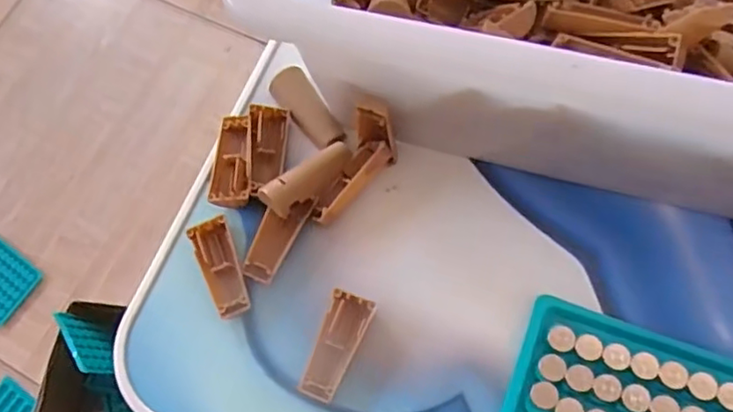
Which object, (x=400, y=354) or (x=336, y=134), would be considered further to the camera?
(x=336, y=134)

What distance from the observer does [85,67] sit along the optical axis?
3.403 feet

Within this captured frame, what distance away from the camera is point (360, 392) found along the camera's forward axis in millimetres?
275

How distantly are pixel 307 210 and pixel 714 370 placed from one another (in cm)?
19.1

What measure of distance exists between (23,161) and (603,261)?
94.5 cm

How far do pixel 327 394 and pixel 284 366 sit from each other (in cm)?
2.8

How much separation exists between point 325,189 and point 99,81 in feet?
2.832

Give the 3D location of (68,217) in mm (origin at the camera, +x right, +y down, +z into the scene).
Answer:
(-457, 17, 925)

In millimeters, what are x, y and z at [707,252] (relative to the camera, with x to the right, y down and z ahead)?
(157, 22, 295)

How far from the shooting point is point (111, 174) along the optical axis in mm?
956

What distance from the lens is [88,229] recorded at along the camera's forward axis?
91.8 cm

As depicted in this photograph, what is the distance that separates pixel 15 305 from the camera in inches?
35.00

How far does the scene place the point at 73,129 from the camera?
99.8 centimetres

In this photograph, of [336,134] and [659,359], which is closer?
[659,359]

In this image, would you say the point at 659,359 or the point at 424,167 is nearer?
the point at 659,359

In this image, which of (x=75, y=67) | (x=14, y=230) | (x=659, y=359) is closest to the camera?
(x=659, y=359)

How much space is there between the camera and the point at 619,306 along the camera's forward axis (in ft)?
0.950

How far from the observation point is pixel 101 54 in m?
1.039

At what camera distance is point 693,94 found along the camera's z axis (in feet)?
0.715

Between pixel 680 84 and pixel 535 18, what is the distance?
0.269 feet

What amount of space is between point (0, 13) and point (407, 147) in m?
1.084

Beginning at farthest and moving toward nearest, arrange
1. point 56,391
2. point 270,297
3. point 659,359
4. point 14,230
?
point 14,230, point 56,391, point 270,297, point 659,359

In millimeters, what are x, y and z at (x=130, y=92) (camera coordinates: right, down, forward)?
(-390, -186, 1012)
